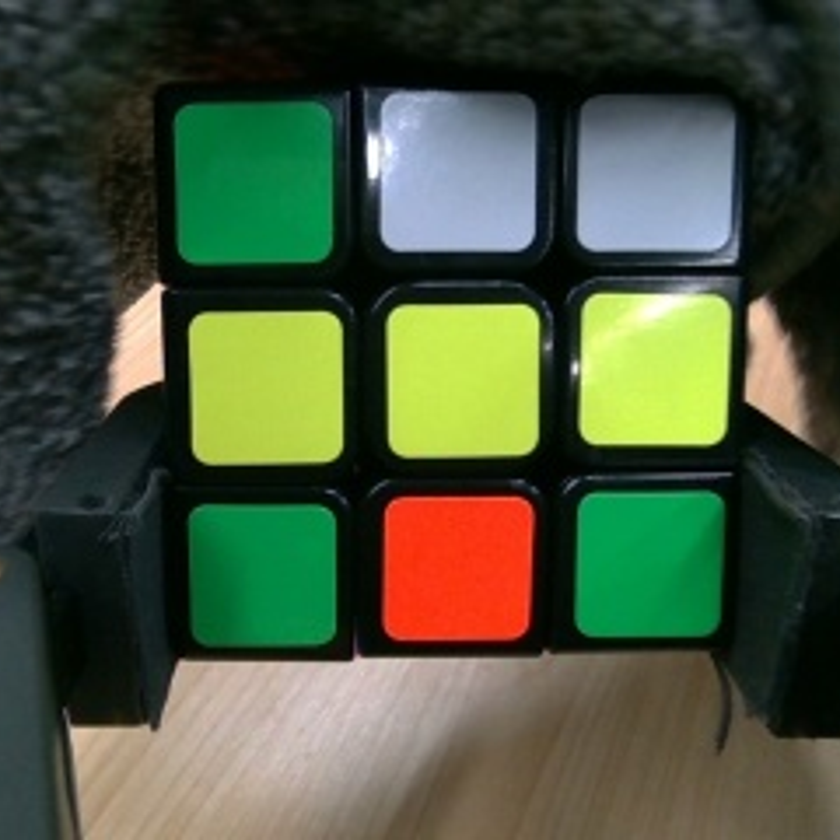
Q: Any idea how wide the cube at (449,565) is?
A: Around 0.020m, I'd say.
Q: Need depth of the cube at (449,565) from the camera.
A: 0.087m, roughly.
